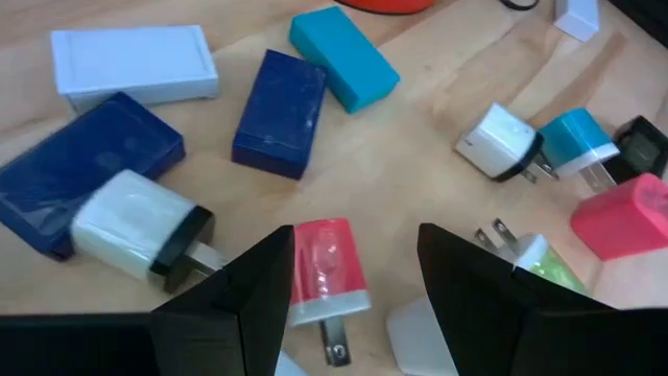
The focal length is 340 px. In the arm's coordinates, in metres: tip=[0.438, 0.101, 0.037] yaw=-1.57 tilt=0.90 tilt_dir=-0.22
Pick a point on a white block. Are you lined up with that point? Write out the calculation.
White block: pixel (147, 62)
Where the gripper would land, going straight down: (350, 258)
Gap right in the picture: about -0.090 m
Gap up in the picture: about 0.084 m
Picture right, in the arm's axes = (cos(yaw), sin(yaw)) = (cos(-1.57), sin(-1.57)) = (0.001, -1.000)
Picture up, in the arm's axes = (-sin(yaw), cos(yaw)) = (1.000, 0.001)
Move = gap right * picture right + gap up * picture up = -0.090 * (0.001, -1.000) + 0.084 * (1.000, 0.001) = (0.084, 0.090) m
New position = tip + move = (0.438, 0.101) + (0.084, 0.090) = (0.522, 0.191) m
Length of the move = sqrt(0.084^2 + 0.090^2) = 0.123 m
Lined up (within 0.02 m)? 0.123 >= 0.02, so no
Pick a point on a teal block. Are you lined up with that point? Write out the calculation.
Teal block: pixel (330, 42)
Where the gripper would land, going straight down: (350, 258)
Gap right in the picture: about -0.006 m
Gap up in the picture: about 0.125 m
Picture right, in the arm's axes = (cos(yaw), sin(yaw)) = (cos(-1.57), sin(-1.57)) = (0.001, -1.000)
Picture up, in the arm's axes = (-sin(yaw), cos(yaw)) = (1.000, 0.001)
Move = gap right * picture right + gap up * picture up = -0.006 * (0.001, -1.000) + 0.125 * (1.000, 0.001) = (0.125, 0.006) m
New position = tip + move = (0.438, 0.101) + (0.125, 0.006) = (0.563, 0.107) m
Length of the move = sqrt(0.125^2 + 0.006^2) = 0.125 m
Lined up (within 0.02 m)? 0.125 >= 0.02, so no
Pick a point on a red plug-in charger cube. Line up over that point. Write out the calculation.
Red plug-in charger cube: pixel (620, 218)
Where the gripper would land, going straight down: (350, 258)
Gap right in the picture: about 0.153 m
Gap up in the picture: about 0.036 m
Picture right, in the arm's axes = (cos(yaw), sin(yaw)) = (cos(-1.57), sin(-1.57)) = (0.001, -1.000)
Picture up, in the arm's axes = (-sin(yaw), cos(yaw)) = (1.000, 0.001)
Move = gap right * picture right + gap up * picture up = 0.153 * (0.001, -1.000) + 0.036 * (1.000, 0.001) = (0.036, -0.153) m
New position = tip + move = (0.438, 0.101) + (0.036, -0.153) = (0.474, -0.052) m
Length of the move = sqrt(0.036^2 + (-0.153)^2) = 0.157 m
Already lined up (within 0.02 m)? 0.157 >= 0.02, so no
